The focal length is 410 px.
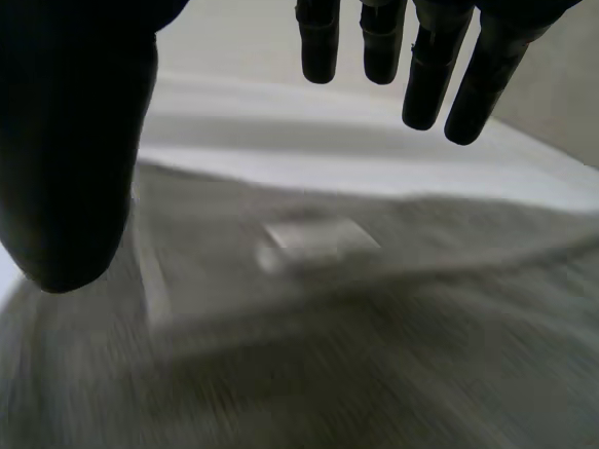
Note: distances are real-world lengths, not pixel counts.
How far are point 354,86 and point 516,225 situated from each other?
1.422 feet

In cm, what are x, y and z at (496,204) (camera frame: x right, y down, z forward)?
(19.3, -1.9, 39.5)

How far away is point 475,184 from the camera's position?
16.81 inches

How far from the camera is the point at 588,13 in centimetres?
61.4

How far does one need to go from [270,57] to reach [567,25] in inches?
18.75

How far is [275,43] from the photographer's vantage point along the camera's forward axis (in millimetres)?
638

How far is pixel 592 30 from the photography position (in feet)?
2.000

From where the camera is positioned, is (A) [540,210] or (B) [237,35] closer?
(A) [540,210]

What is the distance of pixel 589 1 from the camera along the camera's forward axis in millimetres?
612

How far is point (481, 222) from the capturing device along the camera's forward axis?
36.0cm

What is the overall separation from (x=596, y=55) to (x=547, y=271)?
485 millimetres

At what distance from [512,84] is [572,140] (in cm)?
15.6

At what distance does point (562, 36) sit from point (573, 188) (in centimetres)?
30.8

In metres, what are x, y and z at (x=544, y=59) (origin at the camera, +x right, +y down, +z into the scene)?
(0.412, -0.279, 0.676)

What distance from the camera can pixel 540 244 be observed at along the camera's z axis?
348 millimetres

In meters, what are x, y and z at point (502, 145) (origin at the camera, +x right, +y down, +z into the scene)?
(0.305, -0.119, 0.604)

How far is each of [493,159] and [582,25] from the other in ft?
1.004

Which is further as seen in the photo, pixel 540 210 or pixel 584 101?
pixel 584 101

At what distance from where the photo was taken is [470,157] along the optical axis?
19.98 inches

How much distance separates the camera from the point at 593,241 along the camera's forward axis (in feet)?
1.221
